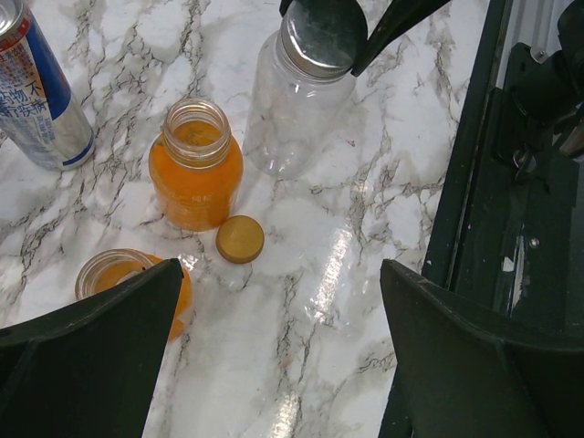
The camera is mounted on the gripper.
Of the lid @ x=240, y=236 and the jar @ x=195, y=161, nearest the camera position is the jar.
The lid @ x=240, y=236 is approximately 0.040 metres in width.
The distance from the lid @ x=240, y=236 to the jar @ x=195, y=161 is 0.101 metres.
